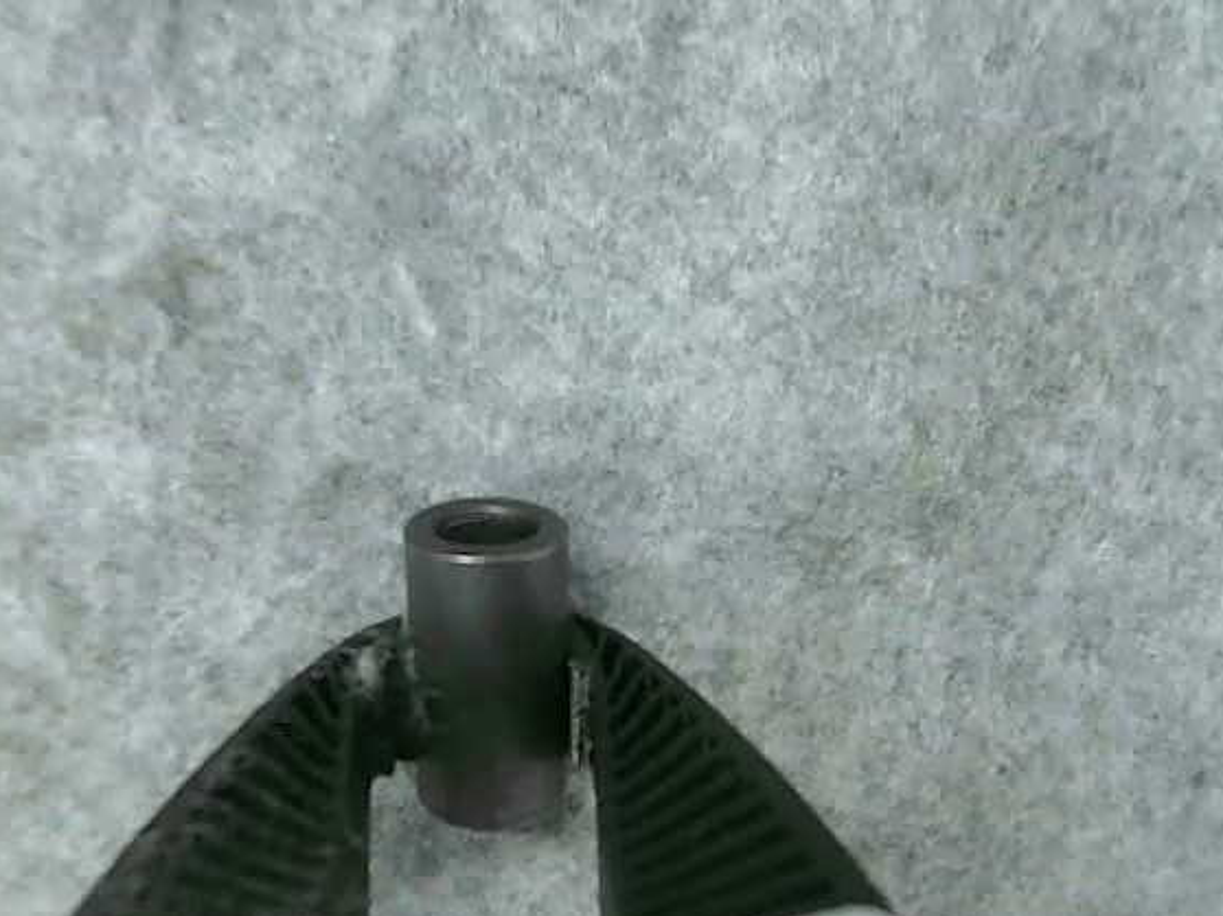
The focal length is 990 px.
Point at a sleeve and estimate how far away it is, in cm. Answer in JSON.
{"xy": [489, 603], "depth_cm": 10.6}
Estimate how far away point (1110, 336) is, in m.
0.14
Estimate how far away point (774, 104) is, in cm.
12.8
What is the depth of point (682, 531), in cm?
13.0
